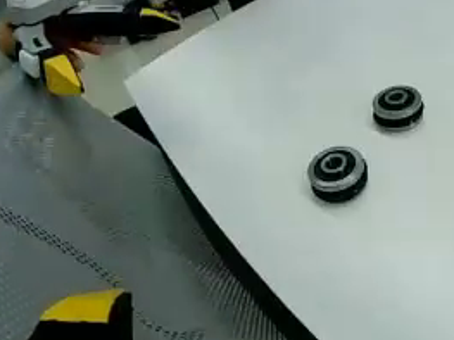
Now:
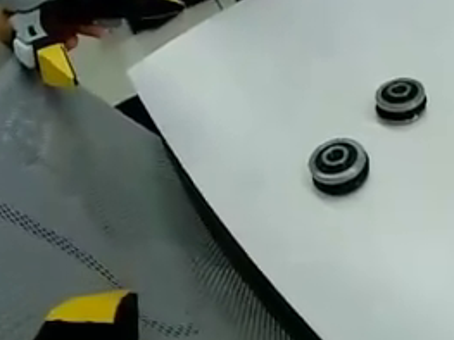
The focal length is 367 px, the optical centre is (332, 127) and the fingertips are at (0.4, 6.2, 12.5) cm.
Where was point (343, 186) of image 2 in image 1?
[342, 193]
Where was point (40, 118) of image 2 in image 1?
[42, 126]
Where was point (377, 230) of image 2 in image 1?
[376, 238]
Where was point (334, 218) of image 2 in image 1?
[333, 226]
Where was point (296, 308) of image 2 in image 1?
[298, 316]
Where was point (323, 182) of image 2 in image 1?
[322, 189]
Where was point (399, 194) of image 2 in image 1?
[398, 201]
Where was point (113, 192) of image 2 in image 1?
[114, 199]
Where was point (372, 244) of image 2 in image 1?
[371, 252]
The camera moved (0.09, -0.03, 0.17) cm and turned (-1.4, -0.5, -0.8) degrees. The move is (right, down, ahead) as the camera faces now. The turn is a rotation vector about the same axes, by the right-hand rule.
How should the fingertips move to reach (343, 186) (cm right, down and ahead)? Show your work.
In image 1: (342, 193)
Lens distortion: small
Corrected for the turn = (342, 193) rotated by (1.4, 0.5, 0.8) degrees = (344, 184)
Shift in y = 184 - 186 = -2 px, too small to triangulate
Depth ≈ 25.3 cm
Right of the camera = (x - centre x) × depth / focal length = (343 - 332) × 25.3 / 367 = 0.8 cm
Down from the camera = (y - centre y) × depth / focal length = (186 - 127) × 25.3 / 367 = 4.1 cm
Offset = (right, down, depth) - fingertips = (0.8, 4.1, 25.3) - (0.4, 6.2, 12.5) = (0.4, -2.1, 12.8) cm
Would closing now pinch that exact spot? no
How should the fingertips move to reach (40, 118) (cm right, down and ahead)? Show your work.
In image 1: (42, 126)
Lens distortion: too large to triangulate
Depth ≈ 22.5 cm
Right of the camera ≈ -23.4 cm
Down from the camera ≈ -0.8 cm
Offset = (right, down, depth) - fingertips = (-23.4, -0.8, 22.5) - (0.4, 6.2, 12.5) = (-23.8, -7.0, 10.0) cm
Would closing now pinch that exact spot? no
